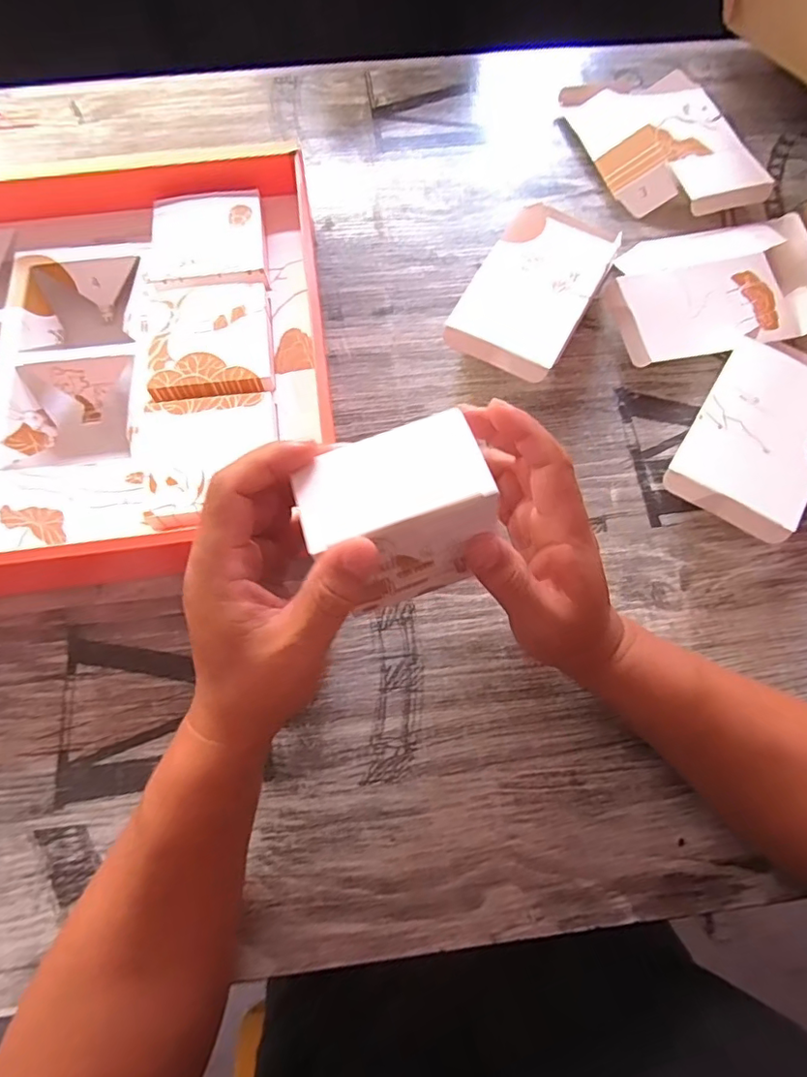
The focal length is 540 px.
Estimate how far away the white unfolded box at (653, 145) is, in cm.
51.3
